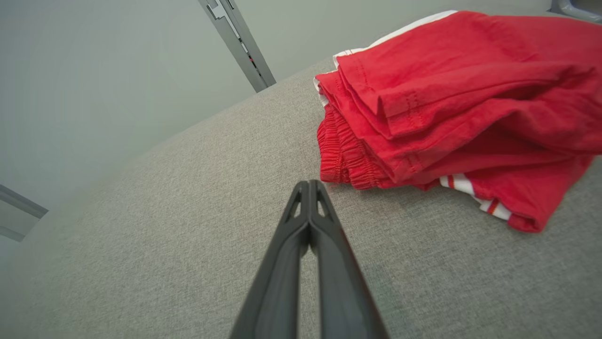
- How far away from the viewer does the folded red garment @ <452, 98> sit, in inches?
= 4.5
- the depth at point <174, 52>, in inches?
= 22.2
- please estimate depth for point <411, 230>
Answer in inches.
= 5.9
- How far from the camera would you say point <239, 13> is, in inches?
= 21.5
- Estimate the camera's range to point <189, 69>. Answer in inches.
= 23.5
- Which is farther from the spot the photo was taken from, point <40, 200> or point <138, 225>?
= point <40, 200>
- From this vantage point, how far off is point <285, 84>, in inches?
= 14.6
